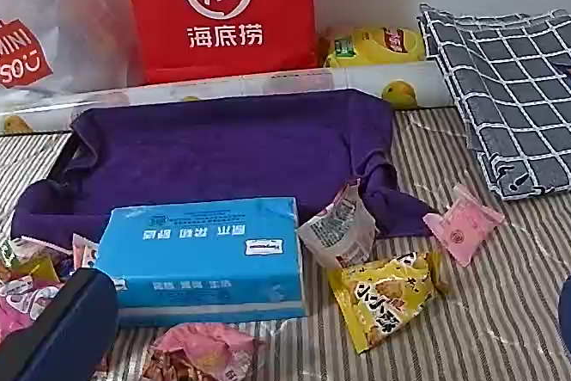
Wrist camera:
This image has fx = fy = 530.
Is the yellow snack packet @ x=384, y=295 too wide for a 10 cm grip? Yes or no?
no

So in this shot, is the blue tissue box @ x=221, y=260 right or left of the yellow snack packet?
left

